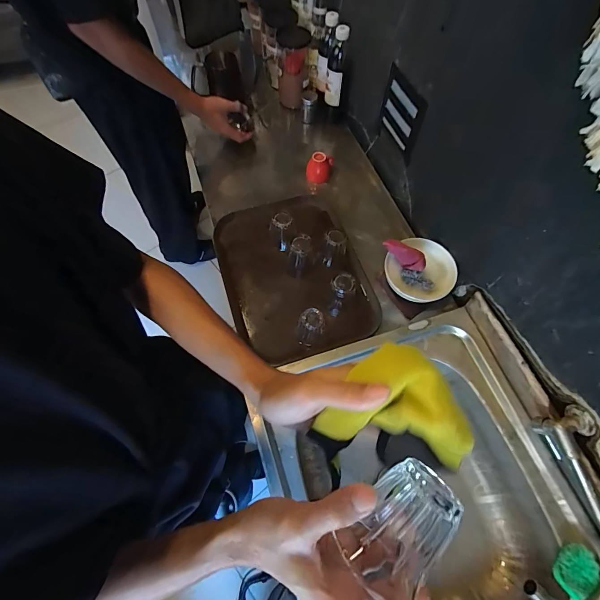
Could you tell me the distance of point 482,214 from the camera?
2.163 ft

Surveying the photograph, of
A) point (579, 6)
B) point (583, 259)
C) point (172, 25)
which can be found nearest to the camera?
point (579, 6)

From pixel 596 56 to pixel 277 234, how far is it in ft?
2.01

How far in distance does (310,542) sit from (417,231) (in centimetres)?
72.4

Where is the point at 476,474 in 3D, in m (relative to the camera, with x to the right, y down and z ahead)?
(0.356, 0.352, 0.701)

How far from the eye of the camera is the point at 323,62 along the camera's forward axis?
3.065 ft

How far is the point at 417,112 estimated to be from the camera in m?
0.71

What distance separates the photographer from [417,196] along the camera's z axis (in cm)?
78.4

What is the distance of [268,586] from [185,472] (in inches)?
40.25

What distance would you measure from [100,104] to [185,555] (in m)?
1.09

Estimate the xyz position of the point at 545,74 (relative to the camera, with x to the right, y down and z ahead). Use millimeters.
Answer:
(325, -299, 461)

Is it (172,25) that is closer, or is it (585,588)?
(585,588)

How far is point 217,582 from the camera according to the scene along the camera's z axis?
1.17 meters

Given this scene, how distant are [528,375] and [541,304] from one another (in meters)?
0.14

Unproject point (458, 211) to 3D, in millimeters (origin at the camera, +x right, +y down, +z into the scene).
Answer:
(323, -181, 711)

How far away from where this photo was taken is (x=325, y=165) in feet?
2.98

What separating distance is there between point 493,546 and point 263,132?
117.9cm

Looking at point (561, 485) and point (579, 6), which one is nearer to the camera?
point (579, 6)

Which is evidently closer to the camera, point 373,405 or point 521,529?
point 373,405

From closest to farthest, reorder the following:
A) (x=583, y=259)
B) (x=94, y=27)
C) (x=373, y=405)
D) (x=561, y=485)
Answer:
1. (x=373, y=405)
2. (x=583, y=259)
3. (x=561, y=485)
4. (x=94, y=27)

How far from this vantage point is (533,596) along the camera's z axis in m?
0.47

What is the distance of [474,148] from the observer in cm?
62.4

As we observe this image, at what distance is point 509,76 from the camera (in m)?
0.50
